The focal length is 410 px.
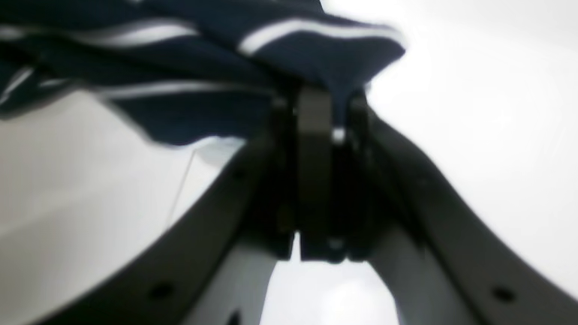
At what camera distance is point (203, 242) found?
0.225ft

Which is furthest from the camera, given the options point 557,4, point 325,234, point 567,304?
point 557,4

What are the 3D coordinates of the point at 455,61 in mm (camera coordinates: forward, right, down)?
(304, 129, -78)

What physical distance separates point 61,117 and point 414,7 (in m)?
0.27

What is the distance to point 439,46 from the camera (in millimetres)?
302

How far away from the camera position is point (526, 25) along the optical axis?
0.982ft

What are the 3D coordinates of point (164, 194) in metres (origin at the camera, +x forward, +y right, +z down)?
(0.320, -0.092, 0.023)

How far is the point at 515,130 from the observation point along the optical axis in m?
0.31

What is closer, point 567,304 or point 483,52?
point 567,304

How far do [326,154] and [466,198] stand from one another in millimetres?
267

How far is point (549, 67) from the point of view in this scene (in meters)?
0.30

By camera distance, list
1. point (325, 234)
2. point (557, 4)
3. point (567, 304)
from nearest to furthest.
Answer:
point (567, 304), point (325, 234), point (557, 4)

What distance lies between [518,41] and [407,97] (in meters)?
0.10

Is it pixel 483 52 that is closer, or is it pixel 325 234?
pixel 325 234

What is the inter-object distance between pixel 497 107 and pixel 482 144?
0.03 m

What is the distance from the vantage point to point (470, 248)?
0.06m

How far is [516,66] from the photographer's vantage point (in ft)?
1.00

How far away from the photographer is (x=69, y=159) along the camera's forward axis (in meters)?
0.32

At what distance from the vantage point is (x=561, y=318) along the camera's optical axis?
5.1 cm

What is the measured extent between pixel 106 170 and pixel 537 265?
1.151 ft

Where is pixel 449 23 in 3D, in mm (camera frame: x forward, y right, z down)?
(299, 123, -106)

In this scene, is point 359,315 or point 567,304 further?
point 359,315

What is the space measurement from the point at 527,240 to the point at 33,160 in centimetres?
38.8
